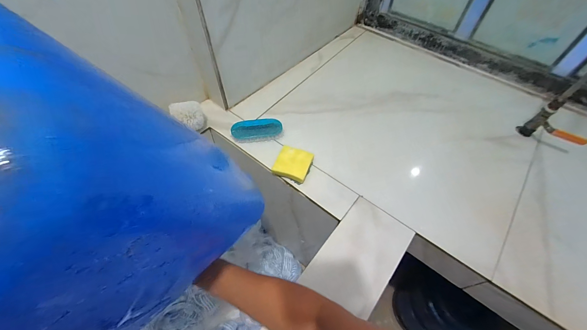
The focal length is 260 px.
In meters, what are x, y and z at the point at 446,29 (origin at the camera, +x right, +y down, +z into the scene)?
(0.468, -0.417, 0.794)

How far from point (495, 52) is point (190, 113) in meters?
0.856

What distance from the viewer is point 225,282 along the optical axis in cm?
40.8

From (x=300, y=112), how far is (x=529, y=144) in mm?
564

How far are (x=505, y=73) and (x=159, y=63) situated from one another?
91.5 centimetres

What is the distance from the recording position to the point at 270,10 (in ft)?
2.065

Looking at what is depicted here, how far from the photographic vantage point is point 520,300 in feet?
1.483

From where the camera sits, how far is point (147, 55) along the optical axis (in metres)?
0.530

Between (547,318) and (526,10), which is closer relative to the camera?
(547,318)

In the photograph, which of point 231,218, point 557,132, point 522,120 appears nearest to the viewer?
point 231,218

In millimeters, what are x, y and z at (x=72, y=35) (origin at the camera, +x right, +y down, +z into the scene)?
(-362, -213, 423)

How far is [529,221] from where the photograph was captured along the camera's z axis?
1.707ft

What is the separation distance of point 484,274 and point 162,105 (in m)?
0.746

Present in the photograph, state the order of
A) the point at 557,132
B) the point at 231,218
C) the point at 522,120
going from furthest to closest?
the point at 522,120 → the point at 557,132 → the point at 231,218

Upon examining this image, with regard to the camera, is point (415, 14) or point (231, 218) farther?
point (415, 14)

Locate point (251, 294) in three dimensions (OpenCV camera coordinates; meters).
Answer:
(-0.063, 0.194, 0.386)

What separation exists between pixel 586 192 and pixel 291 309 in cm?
74.3

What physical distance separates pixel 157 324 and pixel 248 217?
22.82 inches

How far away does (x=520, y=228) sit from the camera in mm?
513

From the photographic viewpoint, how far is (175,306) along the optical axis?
29.56 inches

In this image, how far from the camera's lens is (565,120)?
72.4cm

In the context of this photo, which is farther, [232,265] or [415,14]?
[415,14]

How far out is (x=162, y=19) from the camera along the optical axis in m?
0.520
